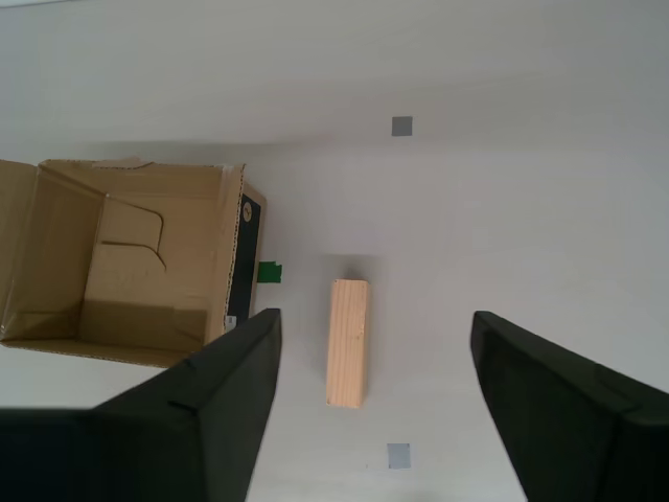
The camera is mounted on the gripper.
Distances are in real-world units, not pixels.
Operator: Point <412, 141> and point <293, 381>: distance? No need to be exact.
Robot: 31 centimetres
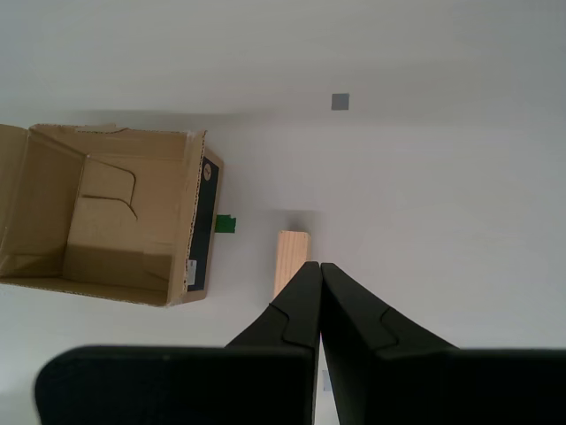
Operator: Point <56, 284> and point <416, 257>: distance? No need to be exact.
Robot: 47 centimetres
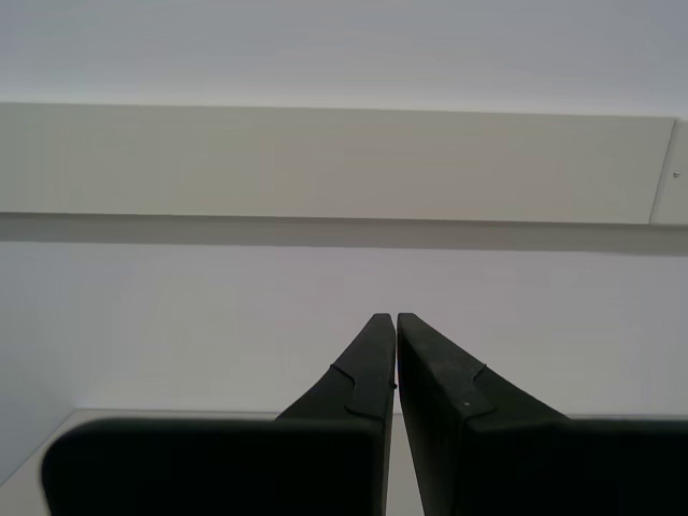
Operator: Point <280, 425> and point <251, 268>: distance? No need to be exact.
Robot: 49 centimetres
